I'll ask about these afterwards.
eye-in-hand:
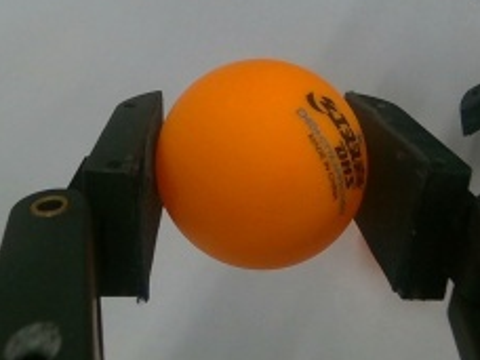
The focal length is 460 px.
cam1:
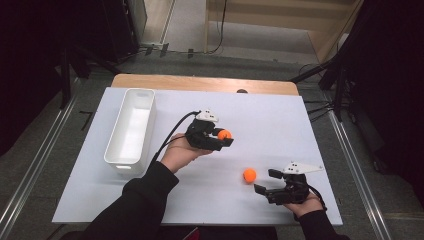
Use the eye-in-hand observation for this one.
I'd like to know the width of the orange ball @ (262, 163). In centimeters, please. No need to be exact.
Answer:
4
